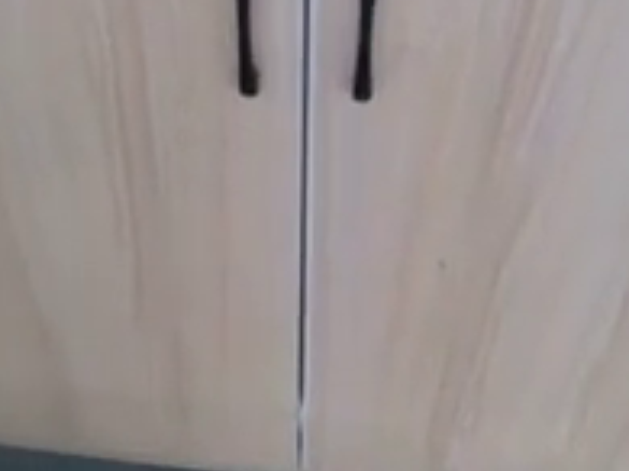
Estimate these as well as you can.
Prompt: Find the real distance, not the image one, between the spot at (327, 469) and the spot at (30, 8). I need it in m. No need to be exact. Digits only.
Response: 0.64

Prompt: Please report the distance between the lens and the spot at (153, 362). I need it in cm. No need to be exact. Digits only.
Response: 100

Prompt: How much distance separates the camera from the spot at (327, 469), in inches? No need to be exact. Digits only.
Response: 45

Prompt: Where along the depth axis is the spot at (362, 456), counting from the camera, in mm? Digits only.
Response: 1097

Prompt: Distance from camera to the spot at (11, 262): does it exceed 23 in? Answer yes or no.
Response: Yes

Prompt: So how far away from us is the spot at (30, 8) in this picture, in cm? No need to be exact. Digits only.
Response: 67

